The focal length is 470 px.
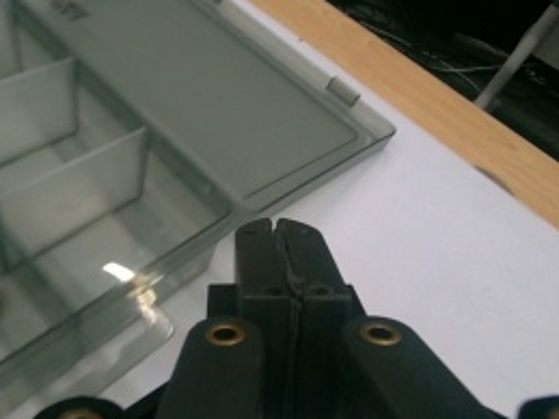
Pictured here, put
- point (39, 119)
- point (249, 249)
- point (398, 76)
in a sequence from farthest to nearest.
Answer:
point (398, 76) → point (39, 119) → point (249, 249)

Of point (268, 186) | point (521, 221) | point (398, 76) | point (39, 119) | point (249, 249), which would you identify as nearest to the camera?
point (249, 249)

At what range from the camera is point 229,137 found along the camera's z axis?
0.247 metres

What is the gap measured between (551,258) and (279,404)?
23.2 centimetres

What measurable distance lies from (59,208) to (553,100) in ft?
6.535

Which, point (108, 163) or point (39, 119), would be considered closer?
point (108, 163)

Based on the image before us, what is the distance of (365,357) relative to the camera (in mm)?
67

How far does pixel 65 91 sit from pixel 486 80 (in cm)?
177.8

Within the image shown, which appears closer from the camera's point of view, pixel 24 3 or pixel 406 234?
pixel 24 3

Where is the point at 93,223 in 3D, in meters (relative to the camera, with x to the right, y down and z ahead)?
(-0.078, 0.006, 0.190)

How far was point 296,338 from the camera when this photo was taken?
0.080 m

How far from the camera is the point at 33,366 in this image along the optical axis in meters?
0.118

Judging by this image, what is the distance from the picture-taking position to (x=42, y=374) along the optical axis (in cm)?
12.0

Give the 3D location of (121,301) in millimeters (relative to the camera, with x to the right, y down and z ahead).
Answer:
(-47, 27, 135)

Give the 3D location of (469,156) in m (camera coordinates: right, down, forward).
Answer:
(0.127, -0.035, 0.333)

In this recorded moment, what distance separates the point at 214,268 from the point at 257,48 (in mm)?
167

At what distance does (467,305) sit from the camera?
22.6cm

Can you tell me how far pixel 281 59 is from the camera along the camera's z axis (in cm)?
30.4

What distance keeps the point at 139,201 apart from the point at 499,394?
17.4cm

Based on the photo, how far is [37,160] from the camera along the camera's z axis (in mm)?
202

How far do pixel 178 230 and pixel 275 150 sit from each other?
0.247 feet

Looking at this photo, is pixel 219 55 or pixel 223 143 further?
pixel 219 55

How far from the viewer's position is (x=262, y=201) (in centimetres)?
22.6
